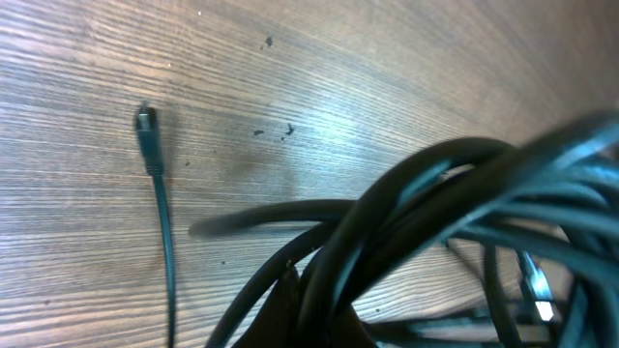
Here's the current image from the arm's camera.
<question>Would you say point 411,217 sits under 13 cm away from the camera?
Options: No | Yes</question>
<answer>Yes</answer>
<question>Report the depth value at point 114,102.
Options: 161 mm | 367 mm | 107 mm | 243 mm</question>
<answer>161 mm</answer>
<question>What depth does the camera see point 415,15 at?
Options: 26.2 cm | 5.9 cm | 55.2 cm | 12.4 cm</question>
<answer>26.2 cm</answer>
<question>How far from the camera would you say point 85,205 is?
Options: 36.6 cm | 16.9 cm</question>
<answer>16.9 cm</answer>
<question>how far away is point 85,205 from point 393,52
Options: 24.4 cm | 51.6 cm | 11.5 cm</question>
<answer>24.4 cm</answer>
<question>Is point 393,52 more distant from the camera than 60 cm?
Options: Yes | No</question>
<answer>No</answer>
